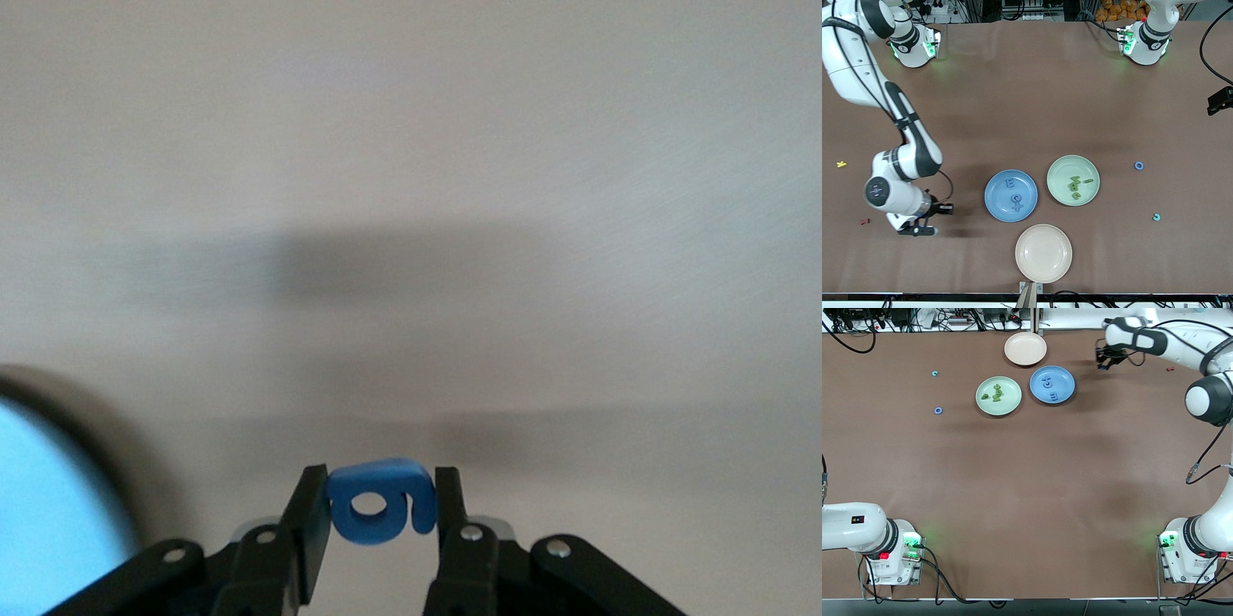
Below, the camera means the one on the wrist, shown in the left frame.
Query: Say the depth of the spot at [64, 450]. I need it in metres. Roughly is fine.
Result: Around 0.24 metres.
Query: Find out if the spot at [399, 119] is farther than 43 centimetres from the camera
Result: No.
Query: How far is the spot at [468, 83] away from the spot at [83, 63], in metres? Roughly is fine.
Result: Around 0.17 metres.
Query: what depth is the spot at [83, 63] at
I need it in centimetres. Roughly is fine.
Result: Around 21 centimetres.
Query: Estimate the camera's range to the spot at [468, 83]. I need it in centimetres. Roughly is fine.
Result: Around 19 centimetres.
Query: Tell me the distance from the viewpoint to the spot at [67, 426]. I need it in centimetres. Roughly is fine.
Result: Around 24 centimetres.
